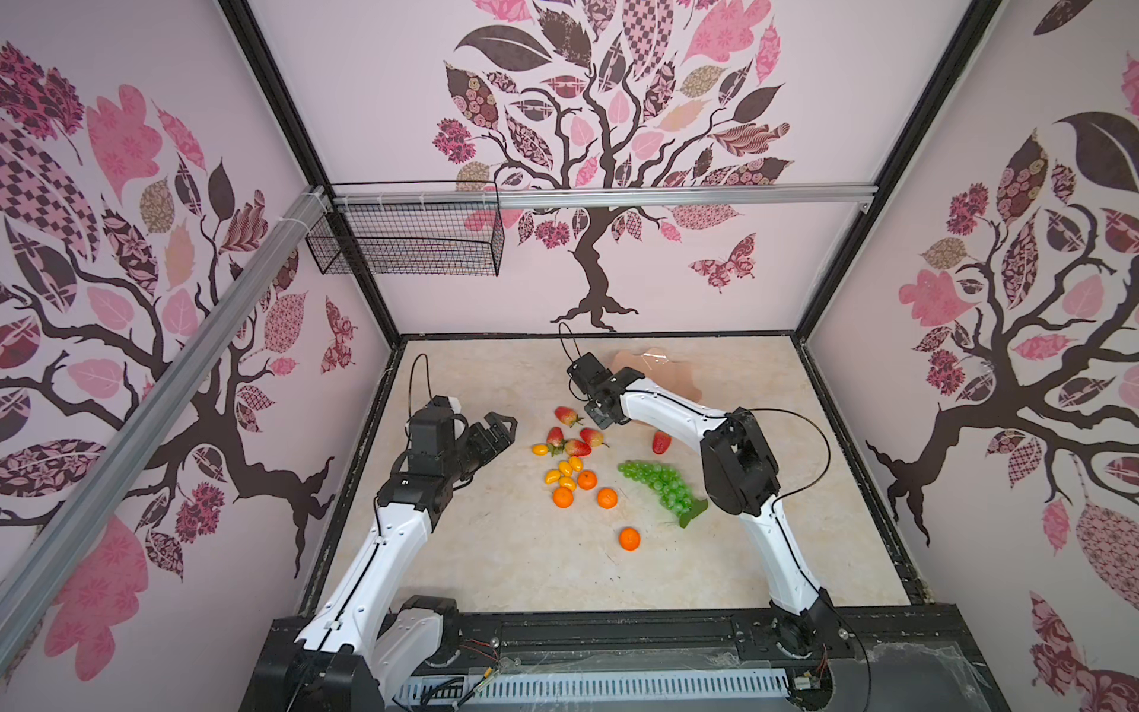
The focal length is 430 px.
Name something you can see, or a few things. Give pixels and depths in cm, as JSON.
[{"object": "orange right of cluster", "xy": [607, 498], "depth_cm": 89.7}, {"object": "large orange left", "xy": [562, 496], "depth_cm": 90.4}, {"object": "pale red strawberry", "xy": [576, 447], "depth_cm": 97.9}, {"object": "lone orange front", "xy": [629, 538], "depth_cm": 84.3}, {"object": "right cluster red strawberry", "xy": [594, 438], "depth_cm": 98.9}]
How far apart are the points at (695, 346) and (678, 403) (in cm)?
58.6
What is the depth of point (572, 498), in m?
0.917
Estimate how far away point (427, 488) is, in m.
0.575
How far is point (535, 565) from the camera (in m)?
0.846
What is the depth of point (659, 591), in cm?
81.4
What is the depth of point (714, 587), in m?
0.822
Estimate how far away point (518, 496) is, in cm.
93.4
